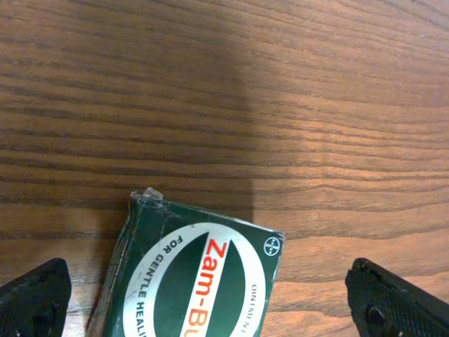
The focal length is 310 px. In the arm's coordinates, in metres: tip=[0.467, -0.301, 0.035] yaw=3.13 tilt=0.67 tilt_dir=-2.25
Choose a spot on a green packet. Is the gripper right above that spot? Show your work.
Green packet: pixel (192, 271)
Where the gripper would land: (194, 271)
Error right in the picture: about -0.001 m
Error up in the picture: about 0.000 m
Picture right, in the arm's axes = (cos(yaw), sin(yaw)) = (cos(3.13), sin(3.13)) = (-1.000, 0.012)
Picture up, in the arm's axes = (-sin(yaw), cos(yaw)) = (-0.012, -1.000)
Move = error right * picture right + error up * picture up = -0.001 * (-1.000, 0.012) + 0.000 * (-0.012, -1.000) = (0.001, 0.000) m
New position = tip + move = (0.467, -0.301) + (0.001, 0.000) = (0.468, -0.301) m
Distance to move = sqrt(0.001^2 + 0.000^2) = 0.001 m
Lined up (within 0.02 m)? 0.001 < 0.02, so yes
